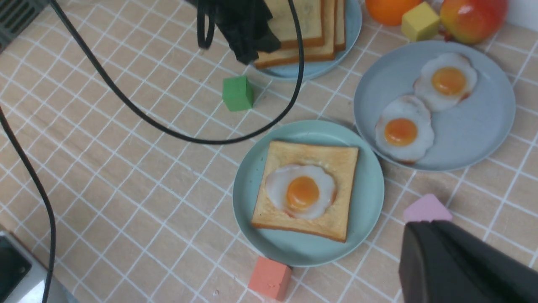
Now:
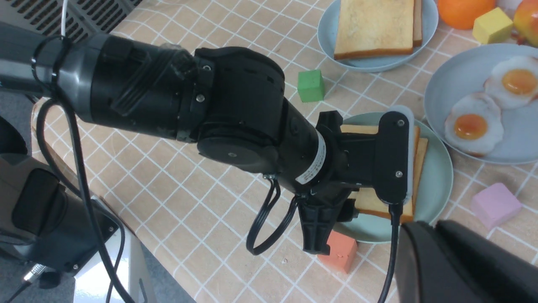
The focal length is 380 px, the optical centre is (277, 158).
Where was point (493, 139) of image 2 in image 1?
[424, 145]
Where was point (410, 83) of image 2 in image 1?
[340, 86]
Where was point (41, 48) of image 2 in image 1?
moved
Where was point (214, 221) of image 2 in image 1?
[137, 253]
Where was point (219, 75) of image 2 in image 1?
moved
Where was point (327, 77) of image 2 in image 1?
[255, 83]
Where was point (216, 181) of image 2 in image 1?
[139, 206]
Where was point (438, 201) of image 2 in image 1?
[371, 215]
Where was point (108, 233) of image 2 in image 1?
[18, 276]
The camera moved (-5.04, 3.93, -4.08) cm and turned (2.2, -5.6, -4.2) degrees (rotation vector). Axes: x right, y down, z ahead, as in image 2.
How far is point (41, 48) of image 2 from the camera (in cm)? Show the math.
In image 1: it moved, so can't triangulate
Depth ≈ 23.7 cm
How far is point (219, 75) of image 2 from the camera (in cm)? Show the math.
In image 1: it moved, so can't triangulate
Depth ≈ 24.2 cm
